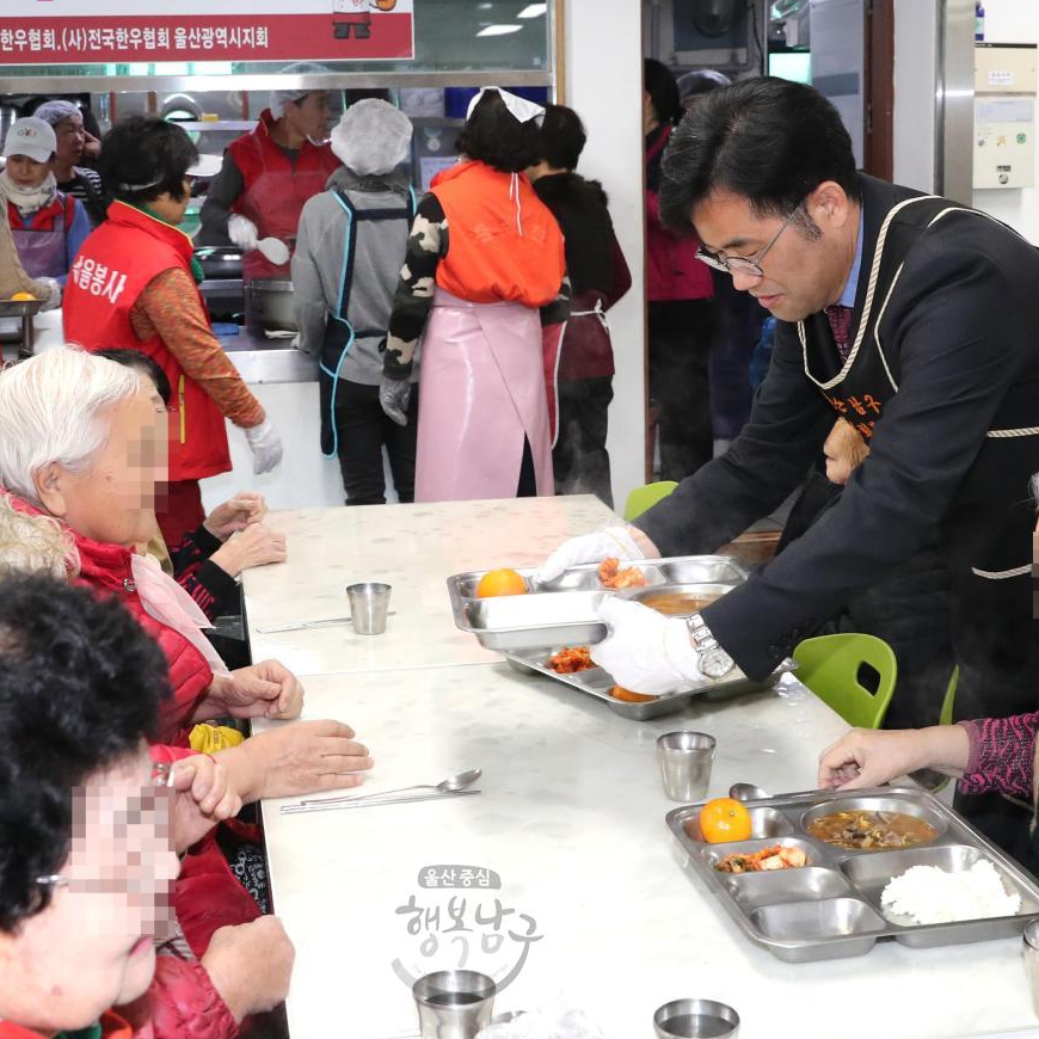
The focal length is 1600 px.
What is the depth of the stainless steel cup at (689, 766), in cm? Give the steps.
Opposite edges: (685, 730), (685, 803)
True size across the line of sight ≈ 8.9 cm
Apparent size = 803 - 730 = 73 px
Depth = focal length · true size / apparent size = 1600 · 8.9 / 73 = 195.1 cm
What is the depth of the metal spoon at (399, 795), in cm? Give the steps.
Opposite edges: (284, 811), (482, 776)
True size across the line of sight ≈ 25.3 cm
Apparent size = √((482 - 284)² + (811 - 776)²) = 201 px
Depth = focal length · true size / apparent size = 1600 · 25.3 / 201 = 201.4 cm
